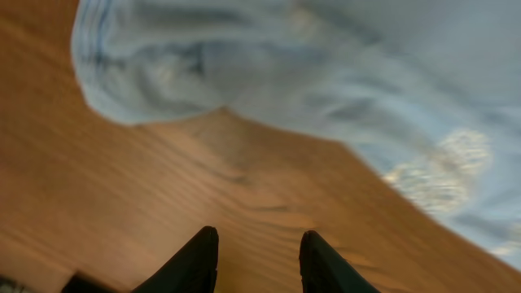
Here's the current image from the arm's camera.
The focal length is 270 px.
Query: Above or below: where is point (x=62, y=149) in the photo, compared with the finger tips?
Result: Above
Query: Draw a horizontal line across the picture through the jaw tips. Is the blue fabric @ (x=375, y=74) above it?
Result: Yes
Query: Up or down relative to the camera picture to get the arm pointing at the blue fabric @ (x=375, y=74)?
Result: Up
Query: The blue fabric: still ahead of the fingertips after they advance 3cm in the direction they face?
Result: Yes
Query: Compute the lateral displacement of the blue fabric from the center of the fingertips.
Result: 6.4cm to the right
